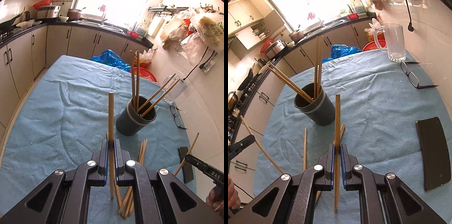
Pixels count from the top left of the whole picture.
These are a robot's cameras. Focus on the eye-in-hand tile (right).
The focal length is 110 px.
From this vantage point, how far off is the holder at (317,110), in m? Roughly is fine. 0.24 metres.
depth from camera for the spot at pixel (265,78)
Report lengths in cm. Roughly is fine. 101 centimetres.
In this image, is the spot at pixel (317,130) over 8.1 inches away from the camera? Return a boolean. True
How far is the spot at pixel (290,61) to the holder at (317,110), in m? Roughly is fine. 1.56 metres.
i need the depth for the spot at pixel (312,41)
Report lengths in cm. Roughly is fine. 115 centimetres.
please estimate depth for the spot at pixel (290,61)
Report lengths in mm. 1391 millimetres.
